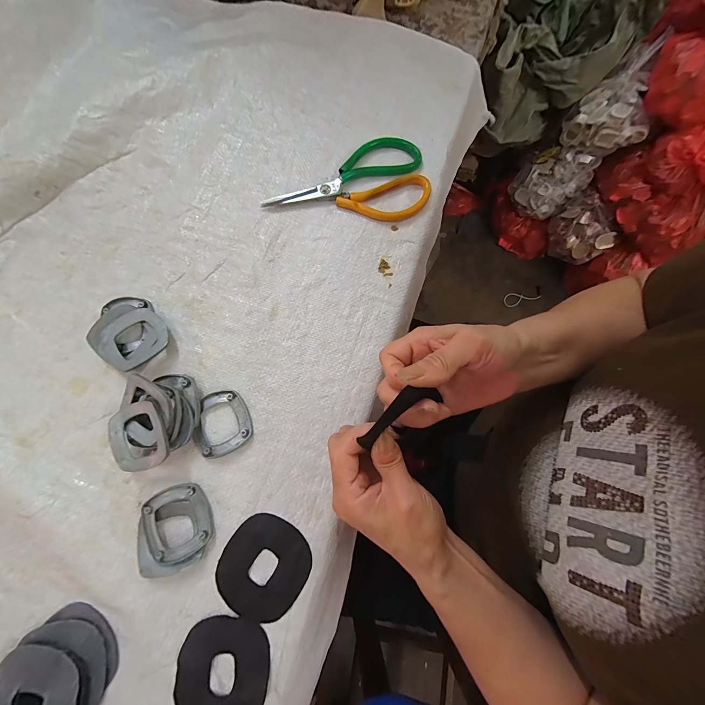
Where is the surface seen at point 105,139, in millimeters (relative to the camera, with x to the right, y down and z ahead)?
(-304, -262, 380)

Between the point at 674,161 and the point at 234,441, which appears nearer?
the point at 234,441

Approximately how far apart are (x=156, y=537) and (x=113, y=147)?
45.3 cm

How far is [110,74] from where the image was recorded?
1.289 feet

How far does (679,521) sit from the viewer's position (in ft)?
0.550

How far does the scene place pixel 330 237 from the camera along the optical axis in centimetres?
35.8

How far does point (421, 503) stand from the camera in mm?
207

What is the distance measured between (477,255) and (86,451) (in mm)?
1199

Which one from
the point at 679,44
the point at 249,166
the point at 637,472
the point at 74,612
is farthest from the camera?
the point at 679,44

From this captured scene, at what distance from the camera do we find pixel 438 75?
0.404 m

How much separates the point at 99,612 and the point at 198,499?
0.125 meters

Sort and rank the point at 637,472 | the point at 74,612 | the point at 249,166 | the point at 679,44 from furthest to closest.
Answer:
the point at 679,44
the point at 249,166
the point at 74,612
the point at 637,472

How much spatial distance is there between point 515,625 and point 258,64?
670 millimetres

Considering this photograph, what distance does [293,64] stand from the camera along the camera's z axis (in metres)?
0.413

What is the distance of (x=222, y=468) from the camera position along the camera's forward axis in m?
0.300

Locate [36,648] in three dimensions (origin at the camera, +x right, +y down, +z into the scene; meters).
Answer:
(-0.273, 0.256, 0.267)

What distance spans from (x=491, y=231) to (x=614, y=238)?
0.371 m

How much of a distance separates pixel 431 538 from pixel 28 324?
46.1cm

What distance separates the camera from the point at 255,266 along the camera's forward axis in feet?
1.149

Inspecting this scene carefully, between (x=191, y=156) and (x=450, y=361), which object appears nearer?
(x=450, y=361)

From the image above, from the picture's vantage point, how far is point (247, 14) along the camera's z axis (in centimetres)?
43.0

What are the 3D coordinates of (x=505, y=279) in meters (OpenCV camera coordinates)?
(0.563, -0.268, 1.136)

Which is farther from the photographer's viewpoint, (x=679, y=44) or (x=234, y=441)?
(x=679, y=44)
